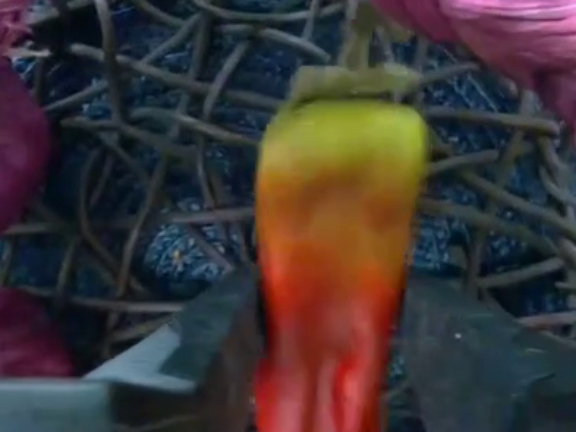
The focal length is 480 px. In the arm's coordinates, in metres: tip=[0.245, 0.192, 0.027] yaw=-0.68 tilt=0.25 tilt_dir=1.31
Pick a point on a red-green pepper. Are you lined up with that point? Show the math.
Red-green pepper: pixel (334, 251)
Where the gripper would land: (337, 287)
Error right in the image ≈ 0.000 m
Error up in the image ≈ 0.011 m
Image right, in the arm's axes = (cos(yaw), sin(yaw)) = (cos(-0.68), sin(-0.68)) = (0.778, -0.629)
Image up, in the arm's axes = (-sin(yaw), cos(yaw)) = (0.629, 0.778)
Move = error right * image right + error up * image up = 0.000 * (0.778, -0.629) + 0.011 * (0.629, 0.778) = (0.007, 0.009) m
Goal = tip + move = (0.245, 0.192) + (0.007, 0.009) = (0.252, 0.201) m
Distance to move = sqrt(0.007^2 + 0.009^2) = 0.011 m
Lined up (within 0.02 m)? 0.011 < 0.02, so yes
